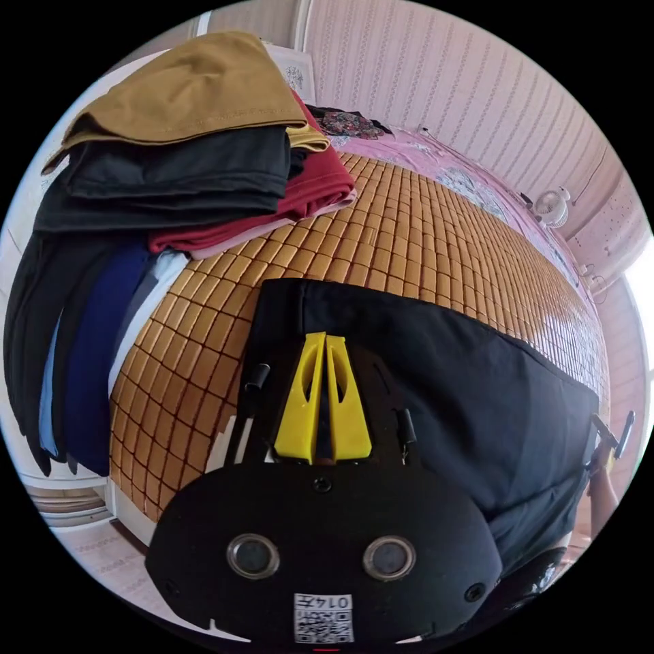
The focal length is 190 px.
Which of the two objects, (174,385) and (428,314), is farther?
(428,314)

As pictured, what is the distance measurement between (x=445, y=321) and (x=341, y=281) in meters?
0.134

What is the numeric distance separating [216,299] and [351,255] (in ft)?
0.565

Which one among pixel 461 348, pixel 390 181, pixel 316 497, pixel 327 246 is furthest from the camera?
pixel 390 181

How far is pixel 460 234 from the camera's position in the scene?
0.292 m

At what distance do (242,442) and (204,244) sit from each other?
217mm

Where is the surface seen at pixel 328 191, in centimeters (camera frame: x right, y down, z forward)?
(0.0, -16.1, 18.2)

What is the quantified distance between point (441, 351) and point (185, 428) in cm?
27.7

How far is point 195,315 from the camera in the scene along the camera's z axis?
18.4cm

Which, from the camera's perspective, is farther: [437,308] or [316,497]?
[437,308]

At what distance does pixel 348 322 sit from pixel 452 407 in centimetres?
14.3

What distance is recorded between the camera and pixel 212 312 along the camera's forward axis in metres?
0.187

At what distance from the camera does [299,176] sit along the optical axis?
0.542ft

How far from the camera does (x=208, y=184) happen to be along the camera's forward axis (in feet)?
0.313

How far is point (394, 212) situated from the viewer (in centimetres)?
28.4

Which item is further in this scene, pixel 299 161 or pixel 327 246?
pixel 327 246

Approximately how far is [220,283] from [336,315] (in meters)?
0.142

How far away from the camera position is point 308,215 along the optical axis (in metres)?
0.203

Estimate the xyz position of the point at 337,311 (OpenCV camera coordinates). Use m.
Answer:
(0.009, -0.023, 0.200)

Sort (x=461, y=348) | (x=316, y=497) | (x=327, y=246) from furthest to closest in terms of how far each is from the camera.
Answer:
(x=327, y=246) → (x=461, y=348) → (x=316, y=497)

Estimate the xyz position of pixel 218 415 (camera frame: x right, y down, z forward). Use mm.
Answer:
(-103, 77, 152)

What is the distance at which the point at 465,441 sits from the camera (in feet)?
0.502

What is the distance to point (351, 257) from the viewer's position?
0.233 m
